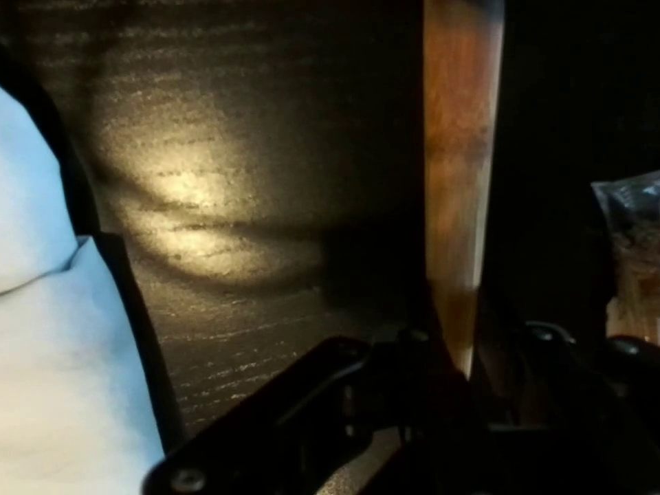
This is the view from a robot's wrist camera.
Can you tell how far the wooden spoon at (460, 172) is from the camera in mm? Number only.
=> 136
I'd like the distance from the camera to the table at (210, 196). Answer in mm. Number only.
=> 161
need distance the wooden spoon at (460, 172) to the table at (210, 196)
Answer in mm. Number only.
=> 78
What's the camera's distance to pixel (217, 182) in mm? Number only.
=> 160
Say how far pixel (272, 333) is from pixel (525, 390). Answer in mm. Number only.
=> 89
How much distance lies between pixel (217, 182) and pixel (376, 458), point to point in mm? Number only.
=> 116
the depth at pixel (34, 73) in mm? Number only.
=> 152
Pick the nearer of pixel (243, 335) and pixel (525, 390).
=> pixel (525, 390)
